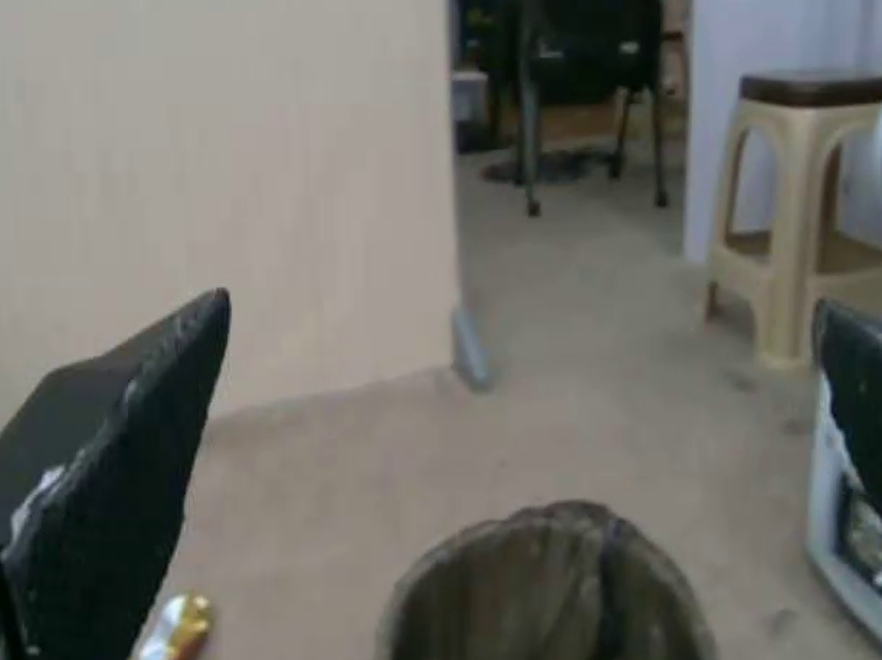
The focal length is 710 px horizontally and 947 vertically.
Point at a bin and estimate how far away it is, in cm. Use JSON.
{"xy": [544, 650], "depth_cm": 66.5}
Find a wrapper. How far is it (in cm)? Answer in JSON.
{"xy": [169, 653], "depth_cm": 90.2}
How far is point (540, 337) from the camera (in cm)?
175.9
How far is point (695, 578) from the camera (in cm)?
101.0
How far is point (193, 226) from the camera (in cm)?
140.5
